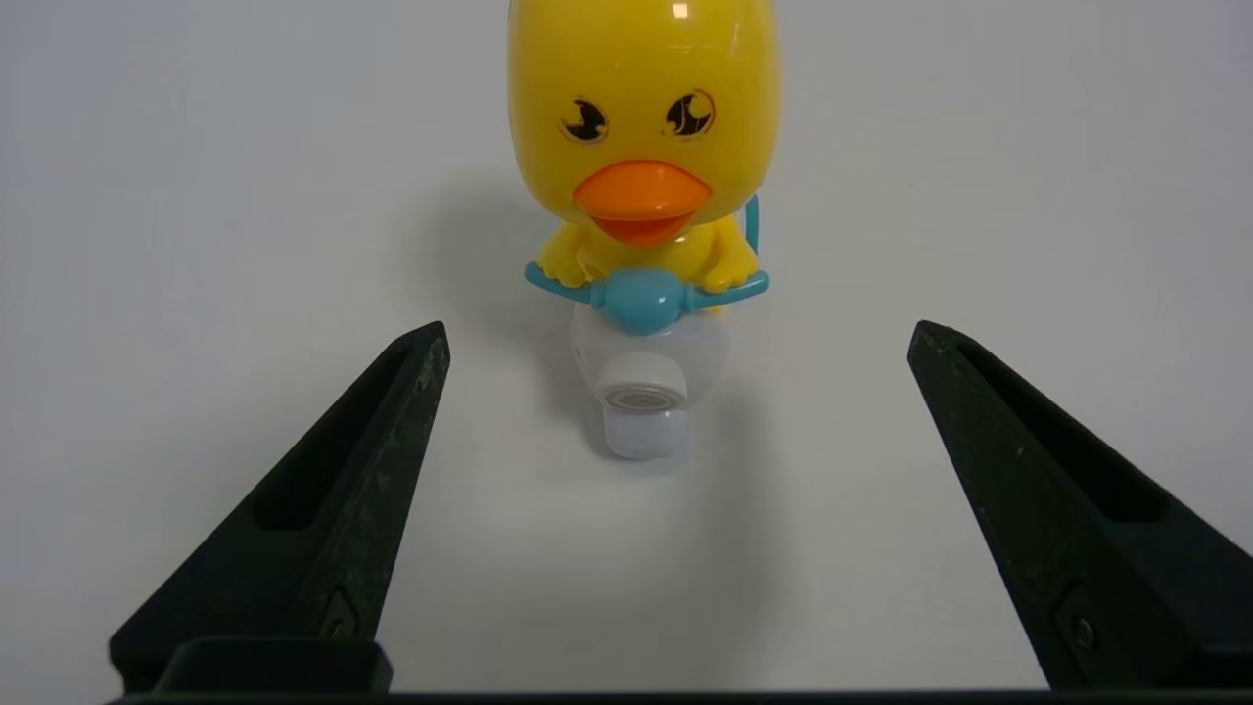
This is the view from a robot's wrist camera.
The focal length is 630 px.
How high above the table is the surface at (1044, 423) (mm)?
83 mm
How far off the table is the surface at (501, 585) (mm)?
0 mm
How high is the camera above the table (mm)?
174 mm
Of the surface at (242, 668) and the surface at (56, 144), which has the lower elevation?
the surface at (56, 144)
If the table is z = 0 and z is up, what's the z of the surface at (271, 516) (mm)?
100 mm
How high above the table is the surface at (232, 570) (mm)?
106 mm
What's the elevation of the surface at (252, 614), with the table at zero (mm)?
109 mm
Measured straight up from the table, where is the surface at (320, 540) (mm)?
103 mm
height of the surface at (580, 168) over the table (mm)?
93 mm
